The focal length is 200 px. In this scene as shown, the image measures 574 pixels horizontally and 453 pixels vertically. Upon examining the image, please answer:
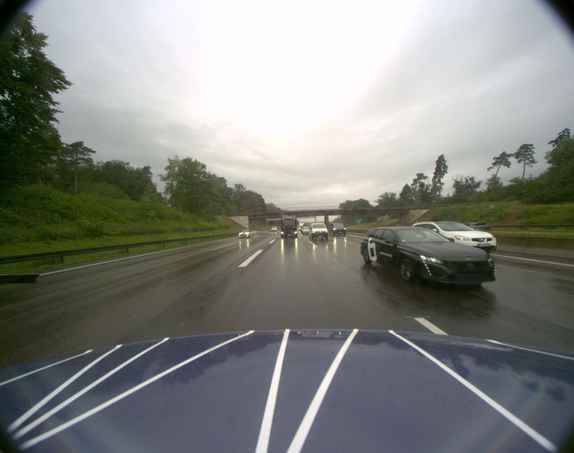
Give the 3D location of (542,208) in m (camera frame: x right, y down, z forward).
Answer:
(38.26, -2.97, 30.29)

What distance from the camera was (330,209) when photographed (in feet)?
197

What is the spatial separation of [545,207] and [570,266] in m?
36.8

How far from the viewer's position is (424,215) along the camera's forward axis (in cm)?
5749

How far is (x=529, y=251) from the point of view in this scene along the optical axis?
8.73 metres

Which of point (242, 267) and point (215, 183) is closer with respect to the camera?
point (242, 267)

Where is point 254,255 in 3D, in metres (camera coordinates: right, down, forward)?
(-2.00, 1.59, 11.98)

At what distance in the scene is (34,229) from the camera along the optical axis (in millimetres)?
12124

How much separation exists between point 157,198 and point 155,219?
3.84 m

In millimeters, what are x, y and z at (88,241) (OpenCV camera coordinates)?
(-13661, 858, 13777)

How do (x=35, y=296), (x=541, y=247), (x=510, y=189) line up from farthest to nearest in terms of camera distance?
1. (x=510, y=189)
2. (x=541, y=247)
3. (x=35, y=296)

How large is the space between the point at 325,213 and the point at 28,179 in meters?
55.7

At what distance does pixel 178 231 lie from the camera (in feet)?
83.8

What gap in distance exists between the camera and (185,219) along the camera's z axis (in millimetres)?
32618

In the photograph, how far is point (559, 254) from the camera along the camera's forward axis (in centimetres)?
777

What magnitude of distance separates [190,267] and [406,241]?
8773 mm

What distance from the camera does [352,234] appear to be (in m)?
33.0

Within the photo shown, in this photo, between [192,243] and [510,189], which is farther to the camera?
[510,189]

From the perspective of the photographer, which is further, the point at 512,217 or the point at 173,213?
the point at 512,217

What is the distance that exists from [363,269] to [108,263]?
12588 mm

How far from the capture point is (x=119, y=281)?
686 cm

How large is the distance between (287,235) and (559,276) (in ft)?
80.1

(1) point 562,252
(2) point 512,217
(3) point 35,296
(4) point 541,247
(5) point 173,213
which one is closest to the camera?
(3) point 35,296
